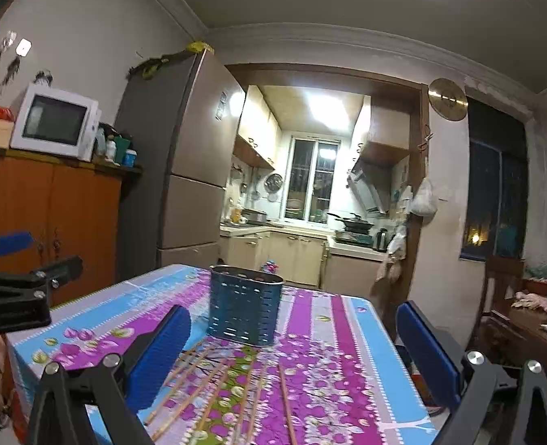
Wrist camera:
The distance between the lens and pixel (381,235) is 203.5 cm.
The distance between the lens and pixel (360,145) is 203.5 cm.
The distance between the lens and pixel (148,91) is 114.6 cm.
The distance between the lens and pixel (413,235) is 146.5 cm.
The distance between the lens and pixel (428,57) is 135.2 cm.
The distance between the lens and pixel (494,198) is 137.1 cm.
